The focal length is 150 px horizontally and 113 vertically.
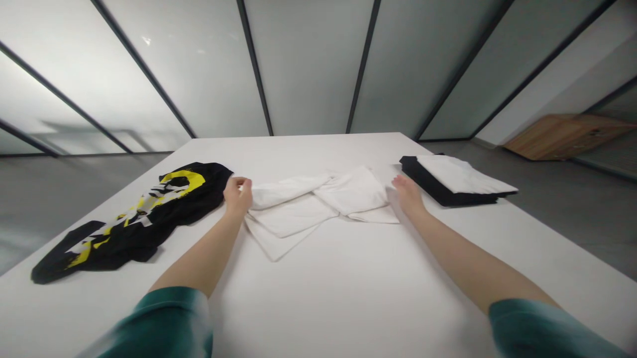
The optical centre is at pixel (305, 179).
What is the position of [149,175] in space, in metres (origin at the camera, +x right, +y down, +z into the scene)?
(-0.604, -0.023, 0.600)

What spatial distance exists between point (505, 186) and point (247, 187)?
0.697m

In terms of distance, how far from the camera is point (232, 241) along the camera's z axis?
0.336 metres

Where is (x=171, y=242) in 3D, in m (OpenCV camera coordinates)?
(-0.324, 0.202, 0.374)

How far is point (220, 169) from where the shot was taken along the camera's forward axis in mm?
611

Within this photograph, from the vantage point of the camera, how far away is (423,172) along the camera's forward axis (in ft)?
1.685

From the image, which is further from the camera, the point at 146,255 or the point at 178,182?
the point at 178,182

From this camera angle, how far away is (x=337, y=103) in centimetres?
171.5

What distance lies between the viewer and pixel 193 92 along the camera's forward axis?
4.880 feet

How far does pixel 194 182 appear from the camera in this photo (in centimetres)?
55.3

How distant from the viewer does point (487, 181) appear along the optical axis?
436 millimetres

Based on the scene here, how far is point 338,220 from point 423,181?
1.155 feet

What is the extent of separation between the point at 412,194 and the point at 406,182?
0.169ft

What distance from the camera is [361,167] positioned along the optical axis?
0.559 meters

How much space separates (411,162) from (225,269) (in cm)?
68.2

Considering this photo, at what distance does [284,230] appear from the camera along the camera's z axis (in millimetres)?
378

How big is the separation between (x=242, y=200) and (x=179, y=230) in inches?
8.43

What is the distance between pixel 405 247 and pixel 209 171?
0.692 m

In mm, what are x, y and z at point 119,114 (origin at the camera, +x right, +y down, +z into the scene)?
(-2167, -1011, 1804)
